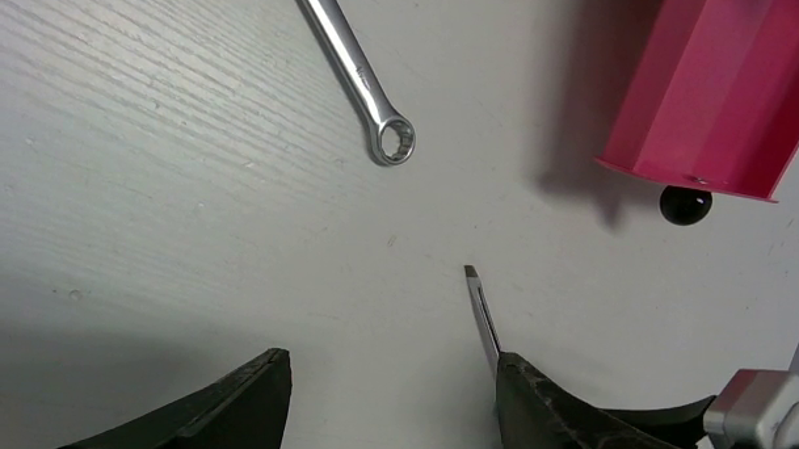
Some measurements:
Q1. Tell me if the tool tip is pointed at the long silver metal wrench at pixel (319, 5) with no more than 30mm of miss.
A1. No.

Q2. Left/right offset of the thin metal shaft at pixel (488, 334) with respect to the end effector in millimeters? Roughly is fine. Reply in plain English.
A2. Just about 54mm right.

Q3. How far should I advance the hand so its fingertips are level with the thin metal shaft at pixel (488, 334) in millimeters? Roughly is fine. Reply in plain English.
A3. Roughly 111mm ahead of the tips.

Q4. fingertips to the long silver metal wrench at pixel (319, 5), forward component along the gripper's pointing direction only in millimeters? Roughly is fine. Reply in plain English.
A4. Approx. 154mm.

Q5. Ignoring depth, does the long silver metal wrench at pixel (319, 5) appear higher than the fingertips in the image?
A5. Yes.

